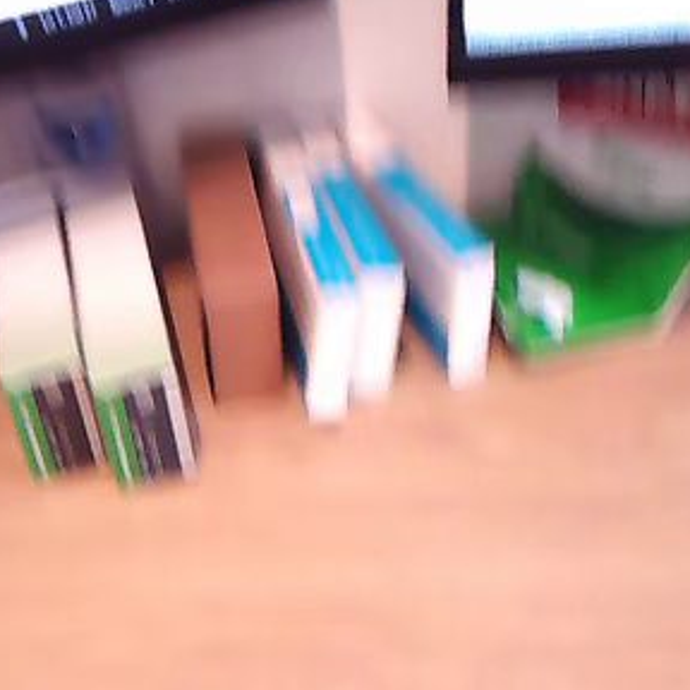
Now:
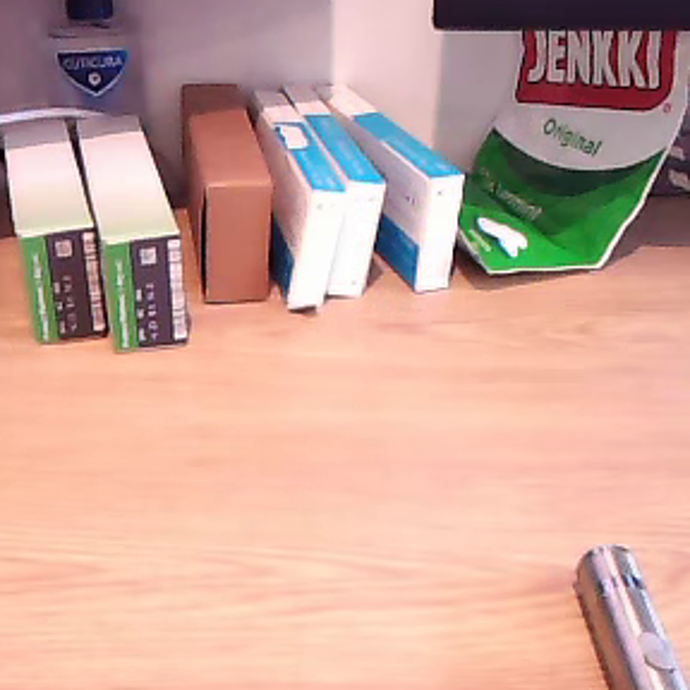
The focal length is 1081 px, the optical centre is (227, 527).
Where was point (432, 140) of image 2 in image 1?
[462, 181]
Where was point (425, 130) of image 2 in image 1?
[454, 166]
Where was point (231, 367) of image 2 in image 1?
[244, 510]
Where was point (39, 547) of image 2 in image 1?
out of view
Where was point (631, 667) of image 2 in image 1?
out of view
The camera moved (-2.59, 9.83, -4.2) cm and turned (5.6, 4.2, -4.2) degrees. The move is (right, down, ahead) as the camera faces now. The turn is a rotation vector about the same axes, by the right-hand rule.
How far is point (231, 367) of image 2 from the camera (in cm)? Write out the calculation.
Same point in image 1: (244, 510)
Lens distortion: small
With the camera's turn undone = (244, 510) rotated by (-5.6, -4.2, 4.2) degrees = (162, 614)
Parallax in y = 614 - 367 = 247 px
Pixels from centre = 614 - 527 = 87 px
Depth = (focal length * move down - pixels from centre * move ahead) / parallax = (1081 * 9.83 - 87 * (-4.2)) / 247 = (10626.23 - (-365.4)) / 247 = 10991.63 / 247 = 44.5 cm
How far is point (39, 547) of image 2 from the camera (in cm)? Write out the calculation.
Same point in image 1: out of view, so can't triangulate
Estimated depth ~ 35.3 cm
